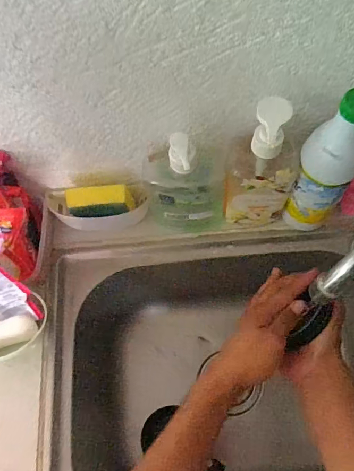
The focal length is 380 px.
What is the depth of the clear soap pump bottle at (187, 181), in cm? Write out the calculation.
Edge pixels: (183, 132), (183, 229)
Actual size ≈ 12.1 cm
Size in the image = 229 − 132 = 97 px
Distance from the camera = focal length × actual size ÷ size in the image = 380 × 12.1 ÷ 97 = 47.4 cm
